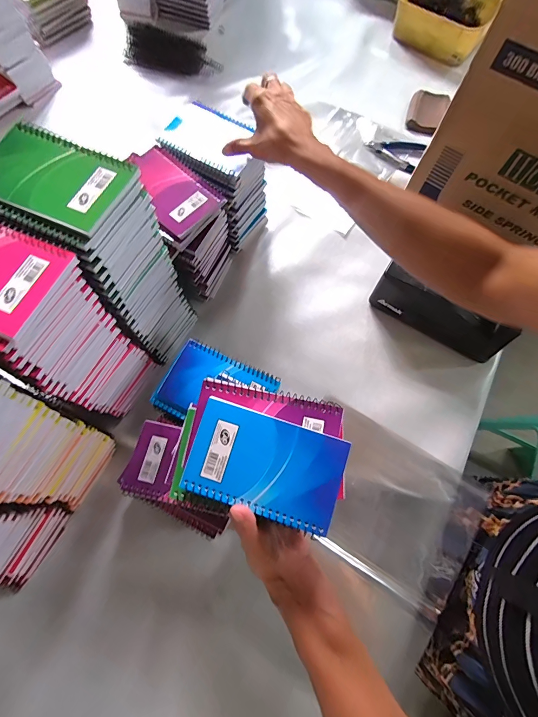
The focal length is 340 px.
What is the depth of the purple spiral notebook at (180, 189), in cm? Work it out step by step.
Edge pixels: (129, 158), (204, 224)
Actual span ≈ 13.2 cm
Apparent span = sqrt((204 - 129)^2 + (224 - 158)^2) = 100 px
Distance from the camera = focal length * actual span / apparent span = 340 * 13.2 / 100 = 44.9 cm
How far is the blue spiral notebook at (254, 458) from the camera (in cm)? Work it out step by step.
Edge pixels: (192, 443), (339, 491)
Actual span ≈ 13.5 cm
Apparent span = sqrt((339 - 192)^2 + (491 - 443)^2) = 155 px
Distance from the camera = focal length * actual span / apparent span = 340 * 13.5 / 155 = 29.6 cm
